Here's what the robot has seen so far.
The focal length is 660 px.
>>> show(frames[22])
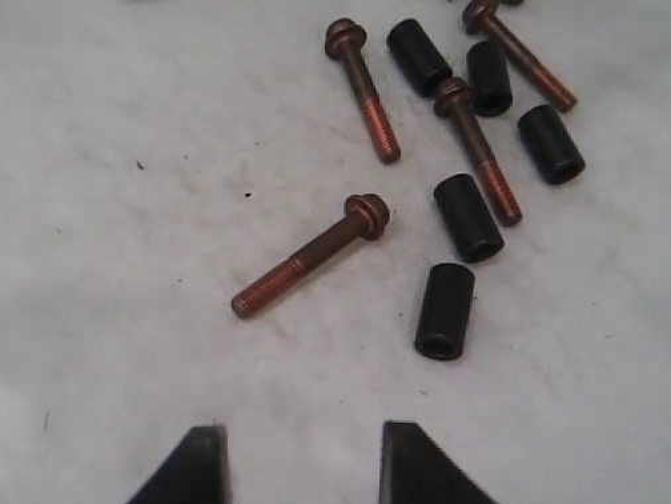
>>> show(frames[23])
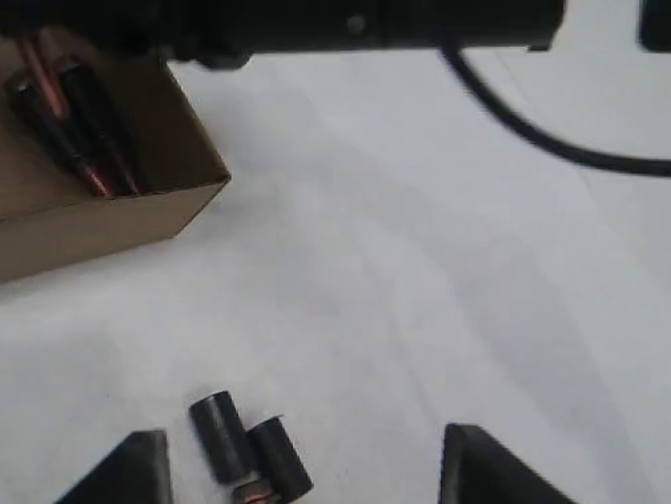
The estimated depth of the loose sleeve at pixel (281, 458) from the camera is 283 mm.
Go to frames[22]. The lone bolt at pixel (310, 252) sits 260 mm from the camera.
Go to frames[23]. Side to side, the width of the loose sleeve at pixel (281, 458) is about 17 mm.
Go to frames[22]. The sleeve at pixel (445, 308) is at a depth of 255 mm.
